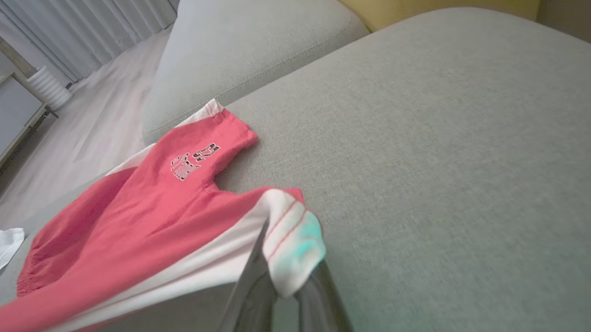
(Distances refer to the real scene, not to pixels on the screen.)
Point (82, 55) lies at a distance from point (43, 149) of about 1.778 meters.
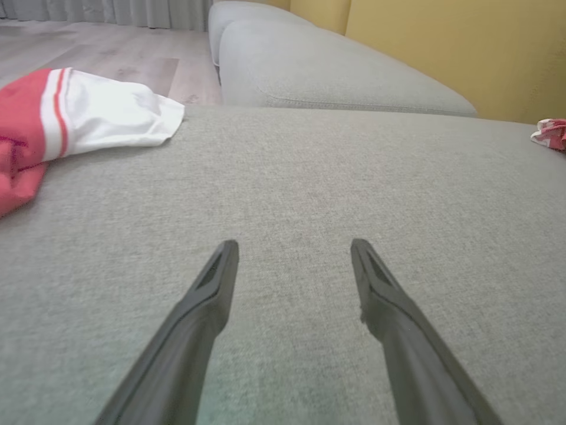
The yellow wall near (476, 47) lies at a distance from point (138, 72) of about 1.713 meters.
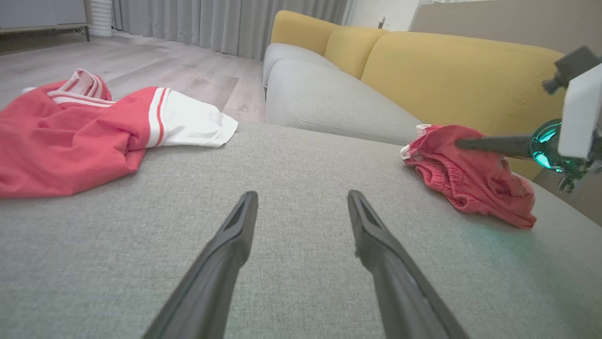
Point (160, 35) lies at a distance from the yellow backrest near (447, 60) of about 3.675 meters.
